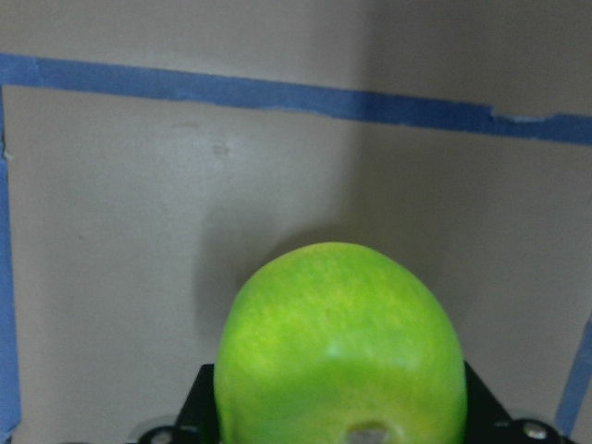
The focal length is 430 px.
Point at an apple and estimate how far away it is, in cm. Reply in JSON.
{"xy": [338, 344], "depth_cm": 13.8}
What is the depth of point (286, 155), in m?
0.154
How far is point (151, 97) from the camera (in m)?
0.148
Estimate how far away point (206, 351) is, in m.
0.176
